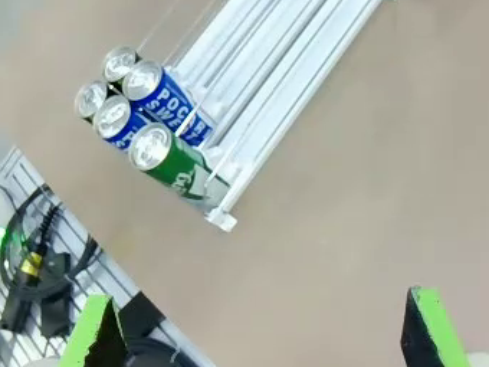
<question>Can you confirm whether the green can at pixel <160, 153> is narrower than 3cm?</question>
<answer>no</answer>
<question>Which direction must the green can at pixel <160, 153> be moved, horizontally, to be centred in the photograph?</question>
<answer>right</answer>
